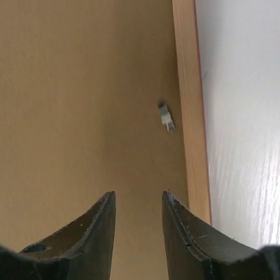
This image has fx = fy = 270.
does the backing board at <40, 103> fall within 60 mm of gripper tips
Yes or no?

No

